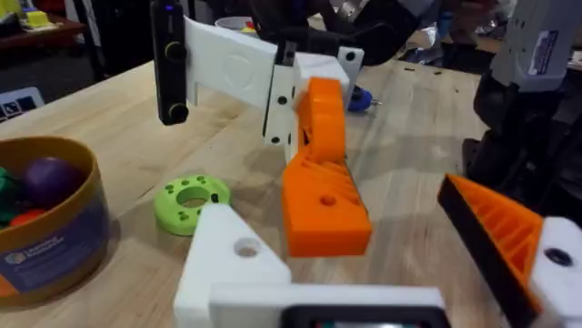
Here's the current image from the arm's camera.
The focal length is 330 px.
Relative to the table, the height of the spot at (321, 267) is 0.0 centimeters.
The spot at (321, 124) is 19.2 centimeters above the table.
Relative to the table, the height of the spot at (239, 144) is 0.0 centimeters.
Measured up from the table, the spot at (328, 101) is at 20.1 centimeters.
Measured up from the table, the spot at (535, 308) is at 17.1 centimeters.
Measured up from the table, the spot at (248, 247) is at 19.5 centimeters.
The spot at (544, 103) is 13.5 centimeters above the table.
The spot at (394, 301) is 20.9 centimeters above the table.
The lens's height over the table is 28.2 centimeters.
